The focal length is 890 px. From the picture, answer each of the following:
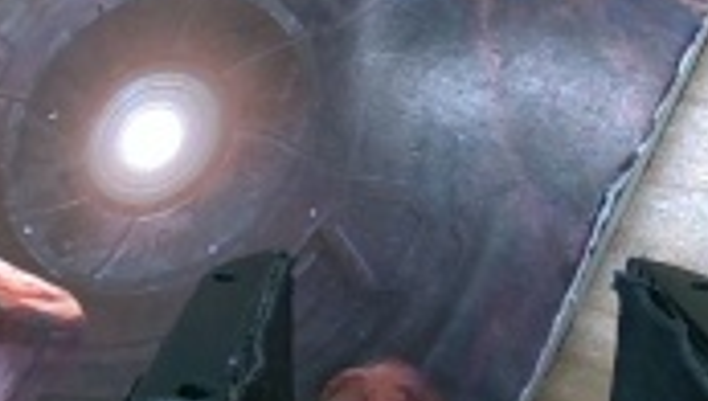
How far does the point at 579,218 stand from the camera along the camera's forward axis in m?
0.11

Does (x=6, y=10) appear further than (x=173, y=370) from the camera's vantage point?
Yes

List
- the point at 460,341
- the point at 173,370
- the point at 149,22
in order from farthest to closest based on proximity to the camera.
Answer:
the point at 149,22 → the point at 460,341 → the point at 173,370

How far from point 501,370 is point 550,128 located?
0.03 m

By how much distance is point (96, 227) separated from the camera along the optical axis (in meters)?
0.13

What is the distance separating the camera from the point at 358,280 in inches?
4.53

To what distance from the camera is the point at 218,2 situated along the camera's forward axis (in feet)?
0.46

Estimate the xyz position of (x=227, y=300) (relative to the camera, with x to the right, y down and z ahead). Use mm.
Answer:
(-12, 10, 88)

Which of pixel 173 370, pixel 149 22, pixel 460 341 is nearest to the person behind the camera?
pixel 173 370

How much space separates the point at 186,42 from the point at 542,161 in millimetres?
57

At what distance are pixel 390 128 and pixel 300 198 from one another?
16 mm

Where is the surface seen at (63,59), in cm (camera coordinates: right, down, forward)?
(-4.5, -2.2, 14.3)

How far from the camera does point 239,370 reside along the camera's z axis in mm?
75

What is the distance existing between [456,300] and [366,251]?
0.53 inches

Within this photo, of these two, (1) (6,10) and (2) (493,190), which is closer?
(2) (493,190)

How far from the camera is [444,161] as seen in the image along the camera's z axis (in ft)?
0.40

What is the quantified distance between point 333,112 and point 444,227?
0.077 ft

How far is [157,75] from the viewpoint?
0.14 metres

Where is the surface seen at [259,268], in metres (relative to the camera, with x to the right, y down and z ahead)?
(-0.010, 0.007, 0.094)

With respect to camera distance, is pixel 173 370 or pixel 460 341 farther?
pixel 460 341

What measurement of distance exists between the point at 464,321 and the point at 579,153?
0.087ft

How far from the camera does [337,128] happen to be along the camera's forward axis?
0.13 m

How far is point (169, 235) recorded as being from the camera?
12.8 cm
